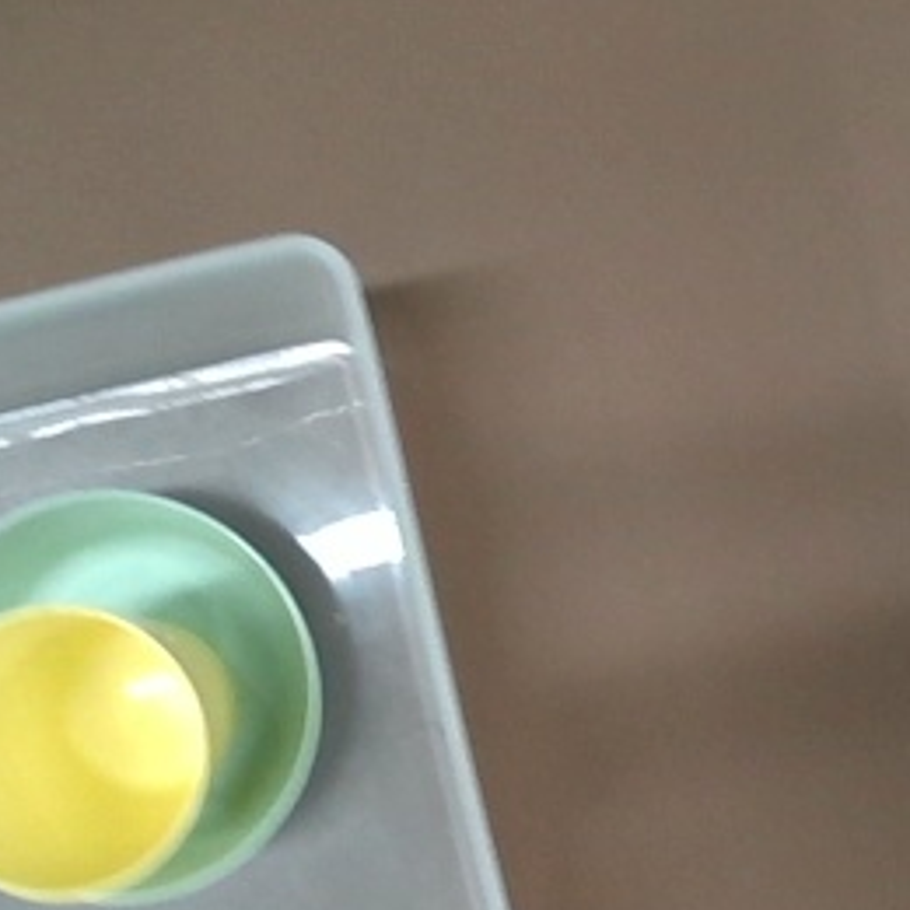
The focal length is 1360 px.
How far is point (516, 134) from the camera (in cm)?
44.0
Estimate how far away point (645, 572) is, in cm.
44.5
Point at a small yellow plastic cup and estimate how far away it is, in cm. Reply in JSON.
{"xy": [71, 726], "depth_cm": 42.4}
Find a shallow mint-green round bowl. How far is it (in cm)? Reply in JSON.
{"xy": [110, 551], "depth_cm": 42.7}
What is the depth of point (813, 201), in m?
0.445
